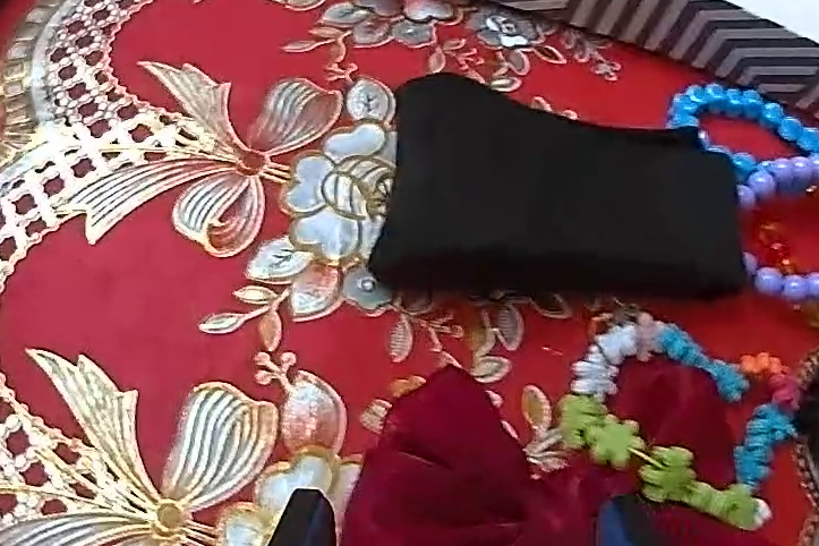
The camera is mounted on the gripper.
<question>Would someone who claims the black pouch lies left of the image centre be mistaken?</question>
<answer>Yes</answer>
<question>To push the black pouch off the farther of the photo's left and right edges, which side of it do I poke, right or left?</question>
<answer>Right</answer>
